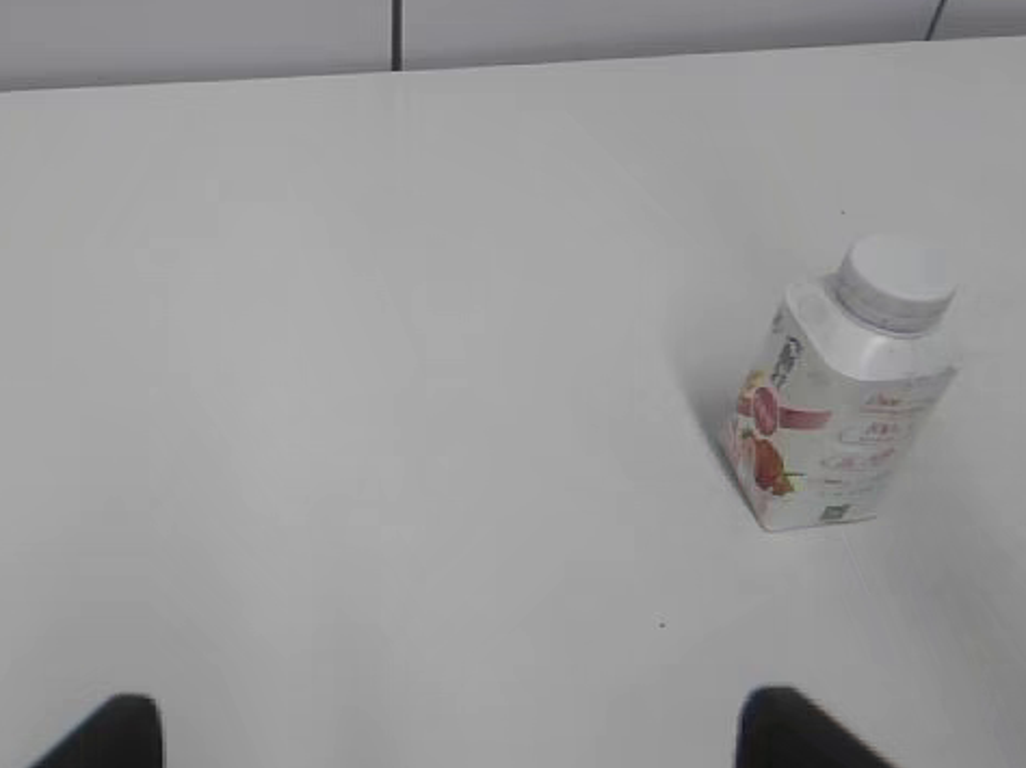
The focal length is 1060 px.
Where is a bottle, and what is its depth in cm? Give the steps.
Pixel: (834, 427)
Edge pixels: (773, 530), (915, 246)
Size in the image = sqrt((915 - 773)^2 + (530 - 246)^2) = 318 px
Actual size ≈ 9.0 cm
Depth = focal length * actual size / size in the image = 1060 * 9.0 / 318 = 30.0 cm
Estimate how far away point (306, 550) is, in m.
0.314
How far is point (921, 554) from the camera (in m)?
0.319
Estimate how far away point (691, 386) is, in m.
0.365
